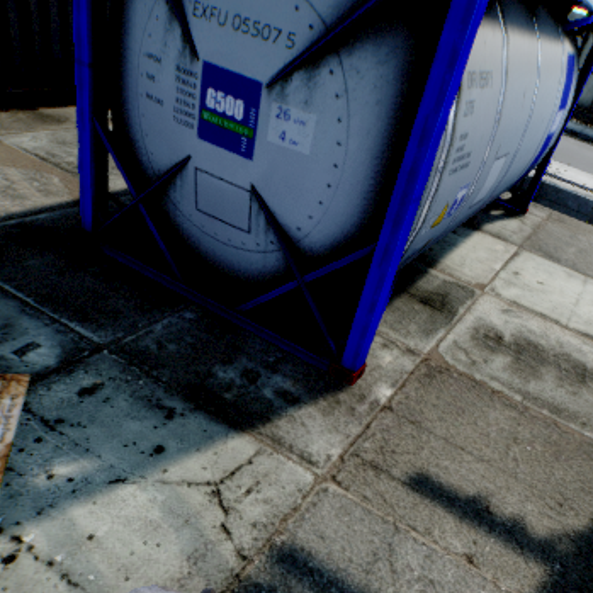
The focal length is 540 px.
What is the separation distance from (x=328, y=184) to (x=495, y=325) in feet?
9.20

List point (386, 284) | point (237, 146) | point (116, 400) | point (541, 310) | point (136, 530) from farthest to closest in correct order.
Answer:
point (541, 310), point (237, 146), point (386, 284), point (116, 400), point (136, 530)

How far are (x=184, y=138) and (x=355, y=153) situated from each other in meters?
1.37

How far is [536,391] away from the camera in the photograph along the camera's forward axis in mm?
4718

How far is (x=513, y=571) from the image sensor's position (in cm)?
294

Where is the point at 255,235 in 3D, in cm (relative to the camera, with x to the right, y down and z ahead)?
(-30, -44, 437)

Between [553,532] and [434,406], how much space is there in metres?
1.29

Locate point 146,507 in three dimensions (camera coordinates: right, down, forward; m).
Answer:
(-0.82, 1.17, 2.91)

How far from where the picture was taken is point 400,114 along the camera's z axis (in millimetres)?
3616

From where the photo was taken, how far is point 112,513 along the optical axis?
2.84 meters

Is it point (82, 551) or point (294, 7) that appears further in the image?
point (294, 7)

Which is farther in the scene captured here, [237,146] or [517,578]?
[237,146]

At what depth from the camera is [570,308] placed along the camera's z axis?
6509 mm

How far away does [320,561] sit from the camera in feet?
9.14

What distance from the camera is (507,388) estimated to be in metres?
4.67

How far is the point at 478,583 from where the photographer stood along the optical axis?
9.27ft

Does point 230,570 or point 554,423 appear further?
point 554,423

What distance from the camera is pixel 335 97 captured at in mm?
3704

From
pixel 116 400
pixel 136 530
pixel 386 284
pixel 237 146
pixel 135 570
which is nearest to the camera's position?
pixel 135 570

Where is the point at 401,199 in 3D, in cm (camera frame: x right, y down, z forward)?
(69, -59, 358)

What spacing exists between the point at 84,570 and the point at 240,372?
72.9 inches

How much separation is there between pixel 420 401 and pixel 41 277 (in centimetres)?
326

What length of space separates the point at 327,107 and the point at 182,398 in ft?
7.02
